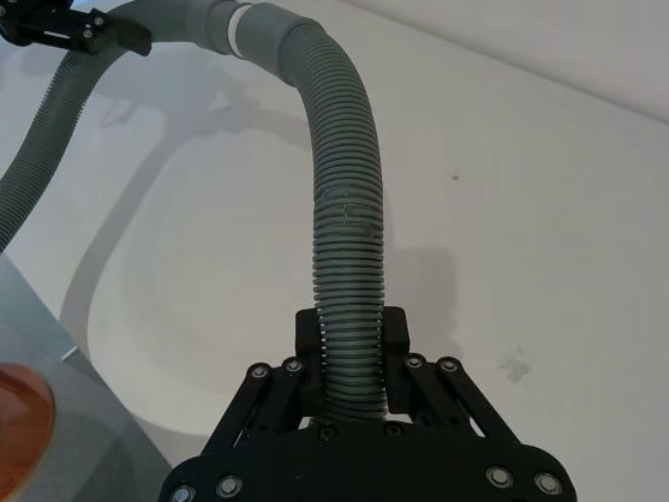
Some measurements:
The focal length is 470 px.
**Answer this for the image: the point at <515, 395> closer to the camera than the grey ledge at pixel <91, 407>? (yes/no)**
Yes

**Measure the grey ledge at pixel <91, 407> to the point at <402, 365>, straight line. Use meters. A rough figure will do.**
About 1.74 meters

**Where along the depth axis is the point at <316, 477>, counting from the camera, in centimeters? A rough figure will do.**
About 11 centimeters

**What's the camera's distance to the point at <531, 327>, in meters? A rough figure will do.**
About 0.31 meters

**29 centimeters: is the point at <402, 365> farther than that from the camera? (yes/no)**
No

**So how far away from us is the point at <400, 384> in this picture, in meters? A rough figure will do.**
About 0.15 meters

